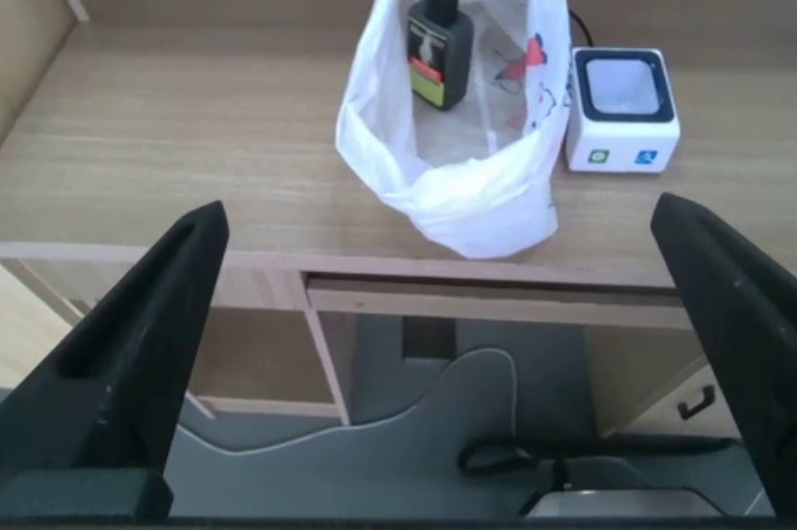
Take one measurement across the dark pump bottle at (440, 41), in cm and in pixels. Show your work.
Actual span ≈ 6.5 cm
Edge pixels: (407, 41), (472, 41)
Apparent span = 472 − 407 = 65 px
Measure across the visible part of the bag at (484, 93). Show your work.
Actual span ≈ 18.6 cm
Edge pixels: (349, 78), (569, 103)
Apparent span = √((569 − 349)² + (103 − 78)²) = 221 px
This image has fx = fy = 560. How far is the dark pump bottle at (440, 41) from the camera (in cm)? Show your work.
Depth = focal length × actual span / apparent span = 560 × 6.5 / 65 = 56.0 cm
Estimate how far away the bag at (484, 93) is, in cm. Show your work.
Depth = focal length × actual span / apparent span = 560 × 18.6 / 221 = 47.1 cm
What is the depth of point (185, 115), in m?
0.598
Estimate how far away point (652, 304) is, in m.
0.571
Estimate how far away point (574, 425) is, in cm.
110.7
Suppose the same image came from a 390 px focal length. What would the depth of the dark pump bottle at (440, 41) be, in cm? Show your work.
Depth = focal length × actual span / apparent span = 390 × 6.5 / 65 = 39.0 cm
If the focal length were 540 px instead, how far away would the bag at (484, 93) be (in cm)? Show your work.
Depth = focal length × actual span / apparent span = 540 × 18.6 / 221 = 45.4 cm
